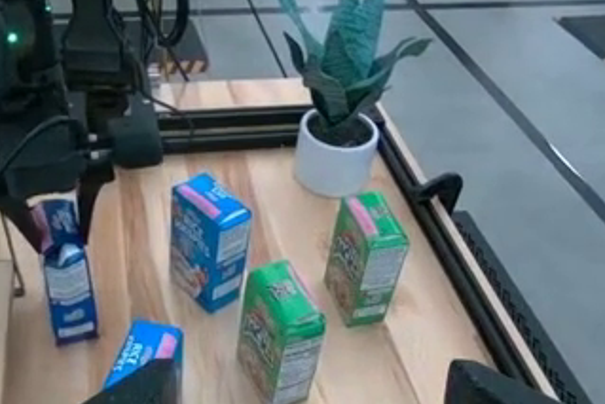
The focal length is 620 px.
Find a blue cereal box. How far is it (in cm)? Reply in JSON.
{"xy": [209, 219], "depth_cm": 57.2}
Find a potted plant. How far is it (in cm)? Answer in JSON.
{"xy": [340, 67], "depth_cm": 71.0}
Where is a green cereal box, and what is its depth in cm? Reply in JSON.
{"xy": [281, 332], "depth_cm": 49.6}
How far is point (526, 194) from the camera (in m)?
2.392
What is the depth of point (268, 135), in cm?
86.5
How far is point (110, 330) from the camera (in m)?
0.626
